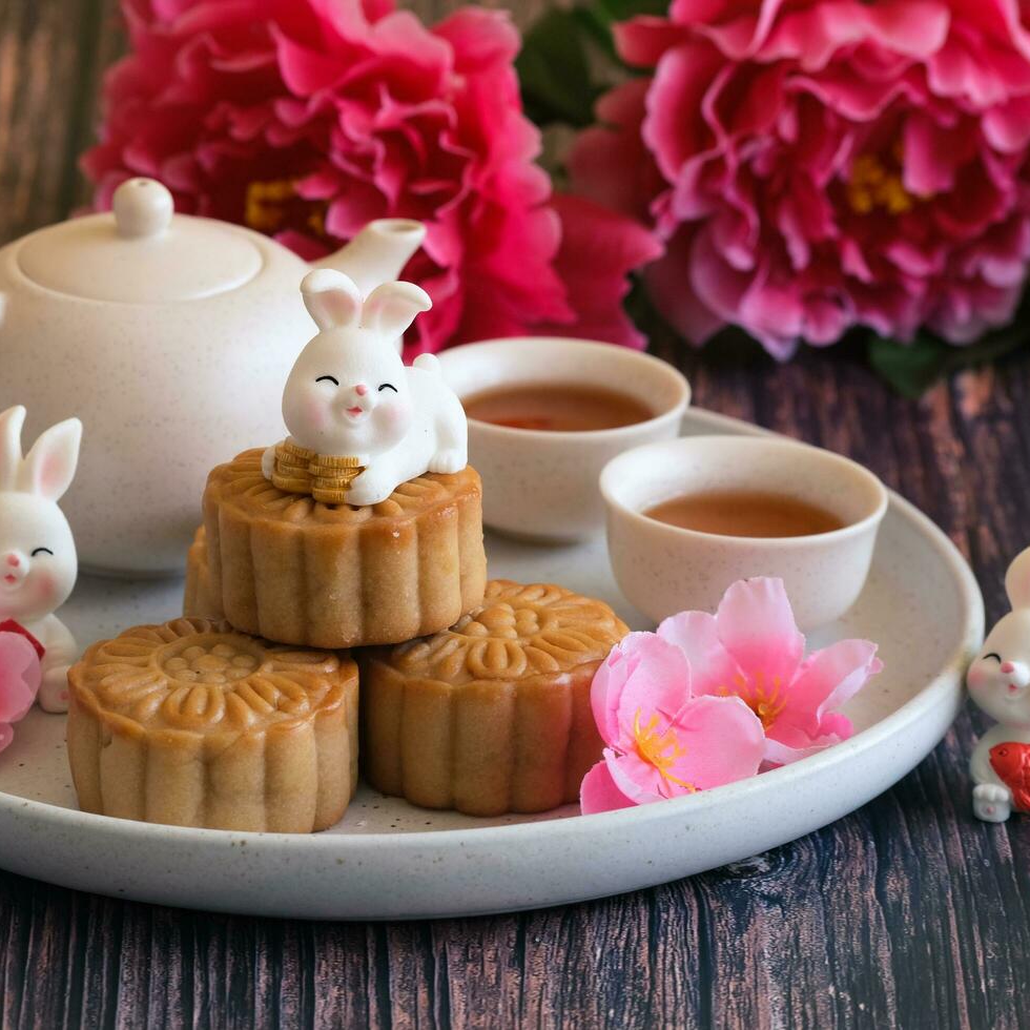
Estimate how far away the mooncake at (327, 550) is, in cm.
81.5
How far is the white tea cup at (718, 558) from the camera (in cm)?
87.6
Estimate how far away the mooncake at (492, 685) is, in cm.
81.9
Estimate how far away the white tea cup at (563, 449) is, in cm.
91.6
